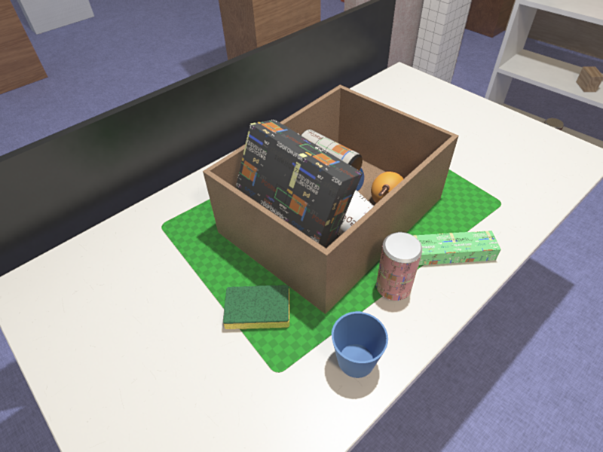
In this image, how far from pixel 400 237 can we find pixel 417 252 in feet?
0.132

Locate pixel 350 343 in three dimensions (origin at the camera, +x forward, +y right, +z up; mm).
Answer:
(731, 84, -199)

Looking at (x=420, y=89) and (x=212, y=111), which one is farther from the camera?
(x=420, y=89)

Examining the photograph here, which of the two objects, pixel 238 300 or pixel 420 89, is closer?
pixel 238 300

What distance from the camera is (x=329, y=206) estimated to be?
0.683 metres

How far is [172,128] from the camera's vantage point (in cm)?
100.9

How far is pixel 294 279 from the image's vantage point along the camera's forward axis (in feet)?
2.574

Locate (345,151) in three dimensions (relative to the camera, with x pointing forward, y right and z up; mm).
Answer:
(824, 84, 142)

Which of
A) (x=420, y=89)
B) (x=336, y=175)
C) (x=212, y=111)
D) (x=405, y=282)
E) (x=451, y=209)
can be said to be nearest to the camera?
(x=336, y=175)

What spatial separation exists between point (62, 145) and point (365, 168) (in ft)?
2.158

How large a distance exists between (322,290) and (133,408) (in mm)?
351

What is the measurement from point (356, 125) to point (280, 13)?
870 millimetres

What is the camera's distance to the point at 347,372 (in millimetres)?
690

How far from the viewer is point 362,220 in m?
0.699

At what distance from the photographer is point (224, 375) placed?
708mm

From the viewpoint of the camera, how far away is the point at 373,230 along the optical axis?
75.1cm

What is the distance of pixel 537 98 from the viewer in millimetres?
2322

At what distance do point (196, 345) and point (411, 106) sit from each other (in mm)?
881

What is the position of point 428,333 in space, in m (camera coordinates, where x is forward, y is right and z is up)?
(0.749, 0.220, -0.186)

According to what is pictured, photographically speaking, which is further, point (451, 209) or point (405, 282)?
point (451, 209)

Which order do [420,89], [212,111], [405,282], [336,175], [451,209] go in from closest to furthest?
[336,175], [405,282], [451,209], [212,111], [420,89]

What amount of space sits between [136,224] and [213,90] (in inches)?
14.39

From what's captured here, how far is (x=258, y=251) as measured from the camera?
825 mm
